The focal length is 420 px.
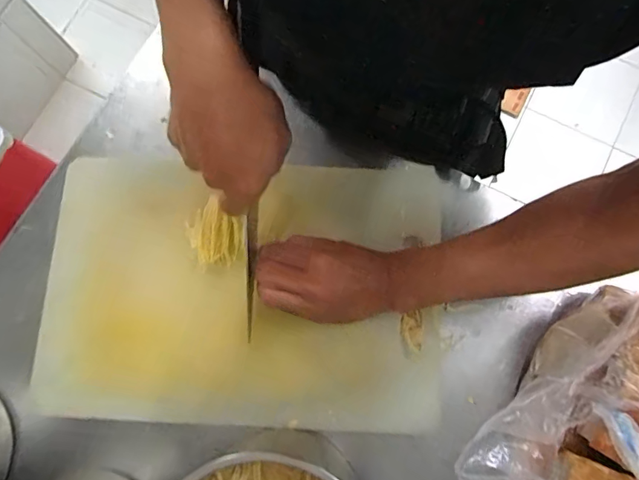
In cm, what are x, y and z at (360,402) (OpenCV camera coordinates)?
(3.8, 15.4, 39.6)

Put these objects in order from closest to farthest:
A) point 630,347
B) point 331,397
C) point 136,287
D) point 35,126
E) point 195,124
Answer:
1. point 195,124
2. point 630,347
3. point 331,397
4. point 136,287
5. point 35,126

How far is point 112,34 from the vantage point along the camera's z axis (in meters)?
1.541

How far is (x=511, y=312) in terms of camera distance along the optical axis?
42.6 cm

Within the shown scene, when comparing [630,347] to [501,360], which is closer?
[630,347]

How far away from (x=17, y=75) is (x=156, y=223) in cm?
122.3

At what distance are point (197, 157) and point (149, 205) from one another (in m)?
0.183

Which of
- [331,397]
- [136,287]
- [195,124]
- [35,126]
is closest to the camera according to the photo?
[195,124]

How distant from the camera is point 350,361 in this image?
16.11 inches

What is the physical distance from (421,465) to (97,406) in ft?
1.035

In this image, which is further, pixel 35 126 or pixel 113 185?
pixel 35 126

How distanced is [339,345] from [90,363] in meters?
0.246

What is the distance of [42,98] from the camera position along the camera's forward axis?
4.660 feet

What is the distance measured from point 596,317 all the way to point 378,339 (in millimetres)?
193

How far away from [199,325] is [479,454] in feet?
0.904

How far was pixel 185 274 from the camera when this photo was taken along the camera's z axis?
1.461 feet

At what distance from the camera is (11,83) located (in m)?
1.312

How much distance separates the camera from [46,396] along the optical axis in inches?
16.31

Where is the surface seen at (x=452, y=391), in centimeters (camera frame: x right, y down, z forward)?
(12.9, 14.7, 40.3)

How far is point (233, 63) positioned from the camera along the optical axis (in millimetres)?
283

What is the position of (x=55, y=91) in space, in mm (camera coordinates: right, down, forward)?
(-872, -488, 1455)

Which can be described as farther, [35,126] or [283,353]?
[35,126]

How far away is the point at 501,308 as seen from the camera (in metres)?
0.429
